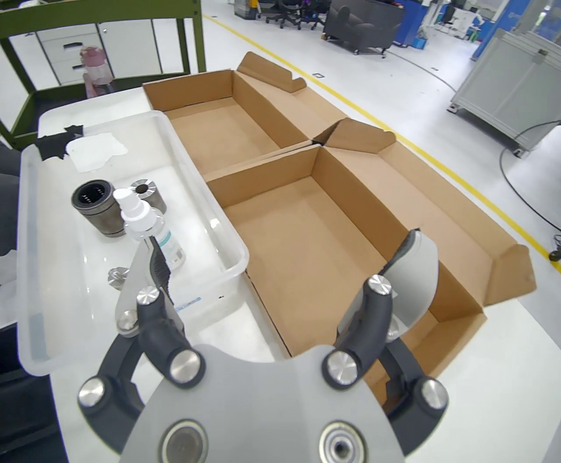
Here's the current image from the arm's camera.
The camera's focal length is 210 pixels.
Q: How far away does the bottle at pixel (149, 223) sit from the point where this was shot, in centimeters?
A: 20.7 centimeters
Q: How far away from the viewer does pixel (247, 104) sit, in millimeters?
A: 496 millimeters
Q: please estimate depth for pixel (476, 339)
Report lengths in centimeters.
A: 27.0 centimeters
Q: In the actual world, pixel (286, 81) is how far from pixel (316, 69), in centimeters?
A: 225.2 centimeters
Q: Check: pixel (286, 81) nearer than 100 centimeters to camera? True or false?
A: true
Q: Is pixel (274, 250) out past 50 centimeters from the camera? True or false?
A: false
